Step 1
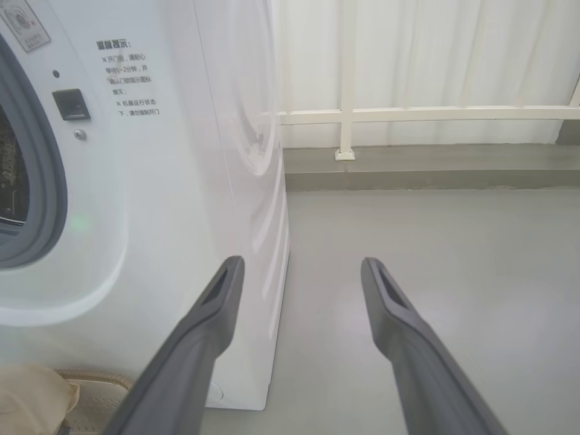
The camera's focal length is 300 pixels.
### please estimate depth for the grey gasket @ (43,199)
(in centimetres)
27.2

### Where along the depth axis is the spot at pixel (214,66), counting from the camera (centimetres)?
24.8

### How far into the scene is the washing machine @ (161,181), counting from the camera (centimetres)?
23.4

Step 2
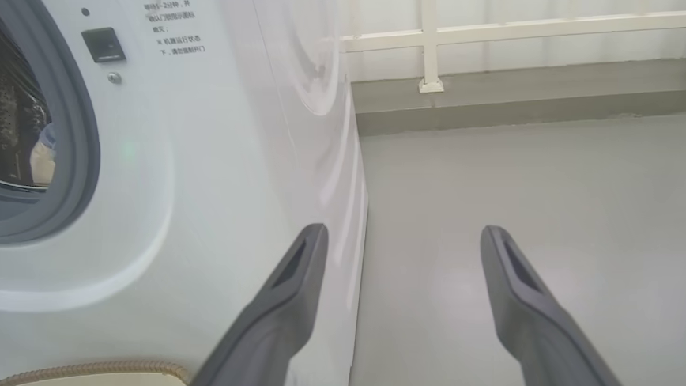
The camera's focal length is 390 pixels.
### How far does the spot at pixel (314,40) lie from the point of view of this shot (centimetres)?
45.2

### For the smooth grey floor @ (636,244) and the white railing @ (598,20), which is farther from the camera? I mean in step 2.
white railing

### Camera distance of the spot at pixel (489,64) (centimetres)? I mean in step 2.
118.5

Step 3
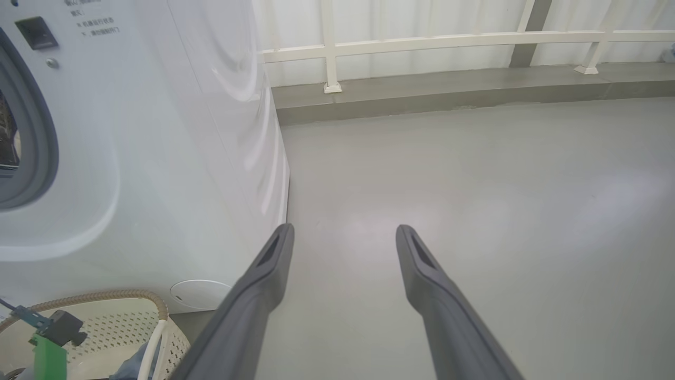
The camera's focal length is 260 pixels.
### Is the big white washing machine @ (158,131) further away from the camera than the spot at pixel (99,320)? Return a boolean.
false

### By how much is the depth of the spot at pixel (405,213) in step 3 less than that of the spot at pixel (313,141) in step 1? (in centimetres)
53.9

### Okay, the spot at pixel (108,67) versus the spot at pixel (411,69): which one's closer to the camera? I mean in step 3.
spot at pixel (108,67)

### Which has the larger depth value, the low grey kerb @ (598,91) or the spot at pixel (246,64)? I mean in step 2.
low grey kerb @ (598,91)

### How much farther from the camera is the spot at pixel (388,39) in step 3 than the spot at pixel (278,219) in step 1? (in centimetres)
41.0

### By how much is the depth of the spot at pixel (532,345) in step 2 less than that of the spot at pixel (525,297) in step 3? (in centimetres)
40.5

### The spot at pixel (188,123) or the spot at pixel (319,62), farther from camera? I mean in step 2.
spot at pixel (319,62)

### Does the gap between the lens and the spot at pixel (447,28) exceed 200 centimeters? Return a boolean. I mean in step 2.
false

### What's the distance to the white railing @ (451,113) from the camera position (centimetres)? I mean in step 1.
104.6

